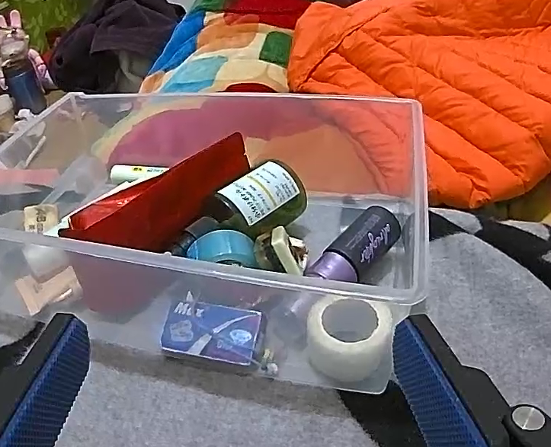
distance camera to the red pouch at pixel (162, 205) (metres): 0.248
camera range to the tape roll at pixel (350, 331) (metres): 0.173
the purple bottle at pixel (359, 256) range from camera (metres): 0.241
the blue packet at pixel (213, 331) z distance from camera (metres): 0.197
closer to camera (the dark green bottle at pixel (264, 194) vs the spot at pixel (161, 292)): spot at pixel (161, 292)
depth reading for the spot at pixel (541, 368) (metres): 0.200
